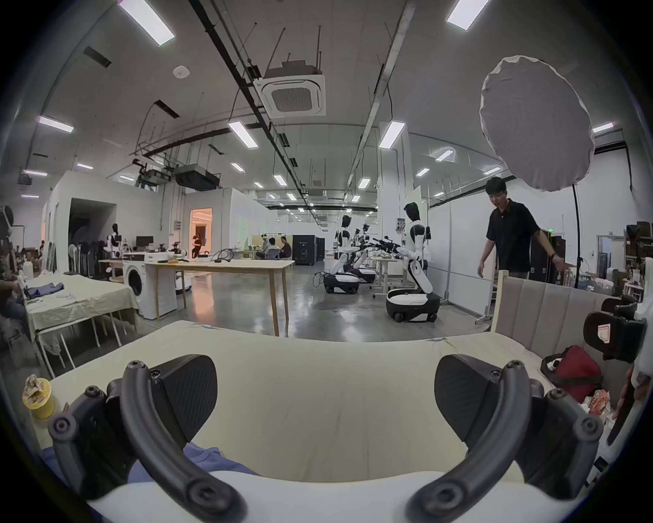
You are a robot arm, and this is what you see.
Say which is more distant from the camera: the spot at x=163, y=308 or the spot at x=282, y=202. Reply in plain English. Between the spot at x=163, y=308 and the spot at x=282, y=202, the one lying at greater depth is the spot at x=282, y=202.
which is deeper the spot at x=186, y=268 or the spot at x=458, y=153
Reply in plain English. In terms of distance to the camera, between the spot at x=186, y=268 and the spot at x=458, y=153 the larger belongs to the spot at x=458, y=153.
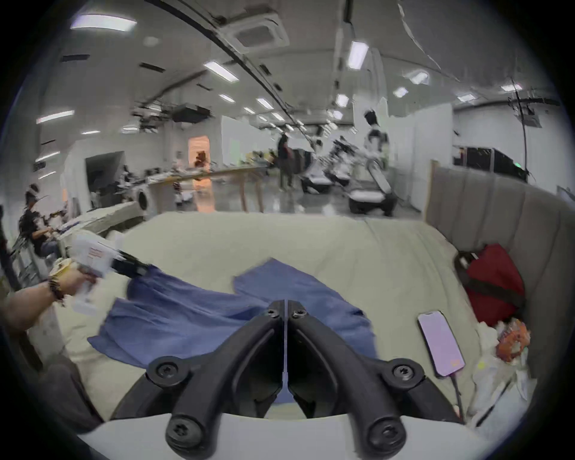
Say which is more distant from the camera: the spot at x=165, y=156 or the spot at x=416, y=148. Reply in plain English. Between the spot at x=165, y=156 and the spot at x=416, y=148, the one lying at greater depth is the spot at x=165, y=156.
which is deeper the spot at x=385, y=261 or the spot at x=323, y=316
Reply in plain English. In terms of distance to the camera, between the spot at x=385, y=261 and the spot at x=323, y=316 the larger belongs to the spot at x=385, y=261.
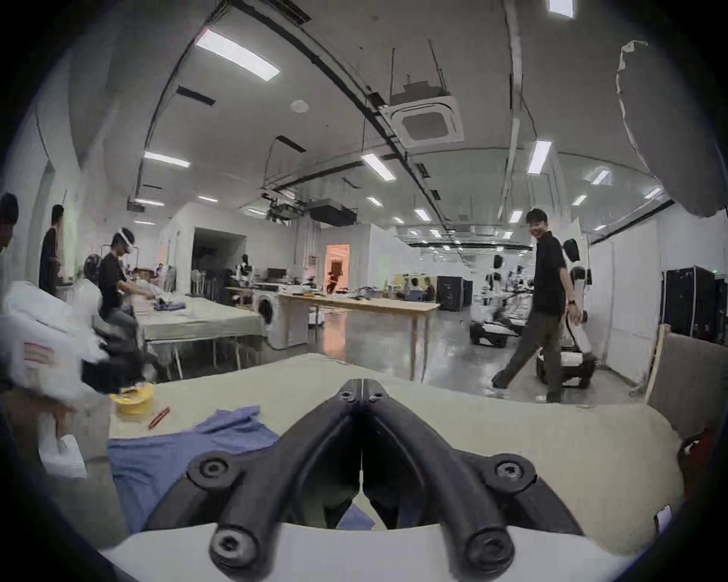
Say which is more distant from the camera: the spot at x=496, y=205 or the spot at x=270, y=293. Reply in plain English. Between the spot at x=496, y=205 and the spot at x=270, y=293, the one lying at greater depth is the spot at x=496, y=205.
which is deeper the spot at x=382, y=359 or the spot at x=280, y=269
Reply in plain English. In terms of distance to the camera, between the spot at x=382, y=359 and the spot at x=280, y=269 the larger belongs to the spot at x=280, y=269.
